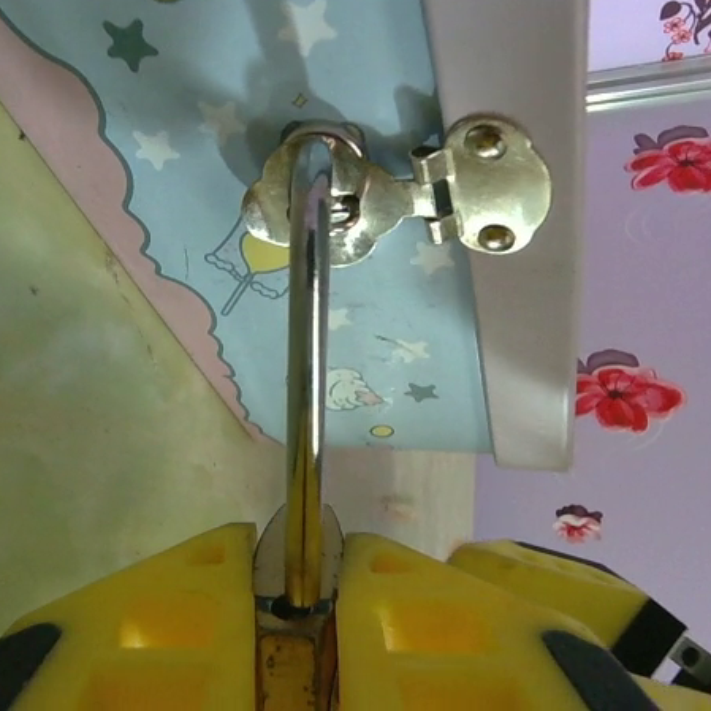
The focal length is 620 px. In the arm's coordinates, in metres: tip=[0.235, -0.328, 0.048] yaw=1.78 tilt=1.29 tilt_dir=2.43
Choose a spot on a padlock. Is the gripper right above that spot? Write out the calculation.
Padlock: pixel (293, 654)
Going straight down, the gripper lands at: (110, 508)
Error right in the image ≈ -0.024 m, after correcting for the viewing angle (in raw pixels, the point is right of the landing spot)
Error up in the image ≈ -0.009 m
Image right, in the arm's axes = (cos(yaw), sin(yaw)) = (cos(1.78), sin(1.78)) = (-0.208, 0.978)
Image up, in the arm's axes = (-sin(yaw), cos(yaw)) = (-0.978, -0.208)
Move = error right * image right + error up * image up = -0.024 * (-0.208, 0.978) + (-0.009) * (-0.978, -0.208) = (0.014, -0.022) m
Goal = tip + move = (0.235, -0.328) + (0.014, -0.022) = (0.249, -0.350) m
Length of the move = sqrt(0.014^2 + (-0.022)^2) = 0.026 m
Lined up (within 0.02 m)? 0.026 >= 0.02, so no
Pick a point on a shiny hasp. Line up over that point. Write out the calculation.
Shiny hasp: pixel (395, 205)
Going straight down, the gripper lands at: (110, 508)
Error right in the image ≈ -0.015 m, after correcting for the viewing angle (in raw pixels, the point is right of the landing spot)
Error up in the image ≈ 0.043 m
Image right, in the arm's axes = (cos(yaw), sin(yaw)) = (cos(1.78), sin(1.78)) = (-0.208, 0.978)
Image up, in the arm's axes = (-sin(yaw), cos(yaw)) = (-0.978, -0.208)
Move = error right * image right + error up * image up = -0.015 * (-0.208, 0.978) + 0.043 * (-0.978, -0.208) = (-0.039, -0.024) m
Goal = tip + move = (0.235, -0.328) + (-0.039, -0.024) = (0.196, -0.352) m
Length of the move = sqrt((-0.039)^2 + (-0.024)^2) = 0.046 m
Lined up already (within 0.02 m)? 0.046 >= 0.02, so no
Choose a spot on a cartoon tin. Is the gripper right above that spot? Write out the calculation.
Cartoon tin: pixel (241, 64)
Going straight down, the gripper lands at: (110, 508)
Error right in the image ≈ -0.030 m, after correcting for the viewing angle (in raw pixels, the point is right of the landing spot)
Error up in the image ≈ 0.057 m
Image right, in the arm's axes = (cos(yaw), sin(yaw)) = (cos(1.78), sin(1.78)) = (-0.208, 0.978)
Image up, in the arm's axes = (-sin(yaw), cos(yaw)) = (-0.978, -0.208)
Move = error right * image right + error up * image up = -0.030 * (-0.208, 0.978) + 0.057 * (-0.978, -0.208) = (-0.050, -0.041) m
Goal = tip + move = (0.235, -0.328) + (-0.050, -0.041) = (0.185, -0.369) m
Length of the move = sqrt((-0.050)^2 + (-0.041)^2) = 0.065 m
Lined up (within 0.02 m)? 0.065 >= 0.02, so no
